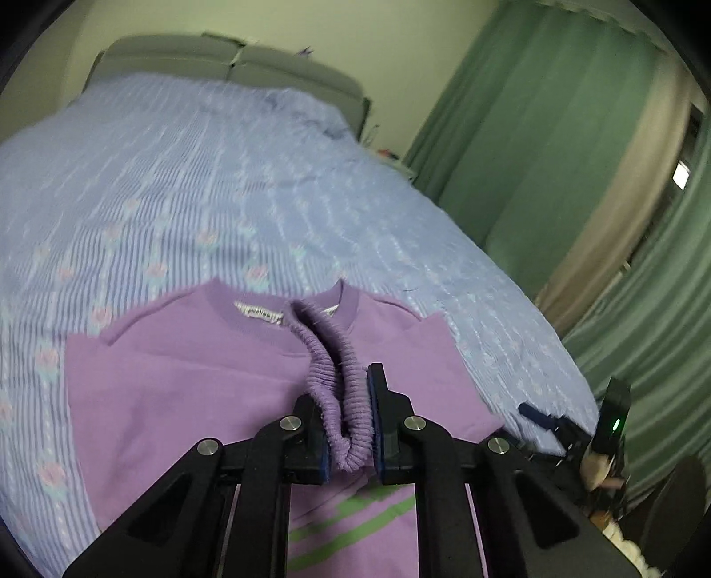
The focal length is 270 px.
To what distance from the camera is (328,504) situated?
5.80 inches

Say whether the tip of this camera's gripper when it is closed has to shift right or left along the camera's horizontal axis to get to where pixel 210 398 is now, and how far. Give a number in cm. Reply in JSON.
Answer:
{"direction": "left", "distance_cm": 9.6}

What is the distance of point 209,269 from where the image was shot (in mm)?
231

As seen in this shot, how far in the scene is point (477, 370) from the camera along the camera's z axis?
1.060 feet

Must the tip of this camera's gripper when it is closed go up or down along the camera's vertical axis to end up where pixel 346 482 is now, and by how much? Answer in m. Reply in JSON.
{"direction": "down", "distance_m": 0.087}

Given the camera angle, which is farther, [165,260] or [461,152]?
[461,152]

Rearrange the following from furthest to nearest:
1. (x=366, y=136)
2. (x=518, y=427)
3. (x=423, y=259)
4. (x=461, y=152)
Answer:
(x=366, y=136), (x=461, y=152), (x=423, y=259), (x=518, y=427)

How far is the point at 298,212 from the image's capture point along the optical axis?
0.388 m

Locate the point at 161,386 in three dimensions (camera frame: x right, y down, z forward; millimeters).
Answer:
(-128, 56, 146)

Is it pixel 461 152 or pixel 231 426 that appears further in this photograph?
pixel 461 152

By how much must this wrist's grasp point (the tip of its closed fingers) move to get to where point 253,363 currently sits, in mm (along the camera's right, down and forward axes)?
(-75, 12, 67)

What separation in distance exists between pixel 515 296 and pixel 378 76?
1.873m

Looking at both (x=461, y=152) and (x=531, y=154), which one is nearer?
(x=531, y=154)

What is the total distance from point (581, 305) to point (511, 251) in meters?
0.510

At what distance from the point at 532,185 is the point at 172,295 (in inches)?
64.50

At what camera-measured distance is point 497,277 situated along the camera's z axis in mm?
644

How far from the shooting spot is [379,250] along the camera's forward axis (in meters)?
0.416

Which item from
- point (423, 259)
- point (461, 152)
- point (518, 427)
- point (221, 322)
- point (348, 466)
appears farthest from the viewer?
point (461, 152)

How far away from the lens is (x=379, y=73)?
4.832ft

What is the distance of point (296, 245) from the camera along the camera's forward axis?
1.058 feet

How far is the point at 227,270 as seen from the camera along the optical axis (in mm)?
241

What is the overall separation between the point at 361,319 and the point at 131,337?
0.713 ft

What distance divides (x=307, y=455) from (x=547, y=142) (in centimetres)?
174.5

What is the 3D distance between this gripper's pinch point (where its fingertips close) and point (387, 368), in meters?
0.134

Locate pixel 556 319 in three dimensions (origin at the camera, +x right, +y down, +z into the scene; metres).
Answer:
(1.038, 0.087, 1.102)

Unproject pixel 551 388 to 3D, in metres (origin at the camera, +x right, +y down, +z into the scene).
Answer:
(0.382, 0.164, 0.401)

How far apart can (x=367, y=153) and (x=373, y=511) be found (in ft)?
3.995
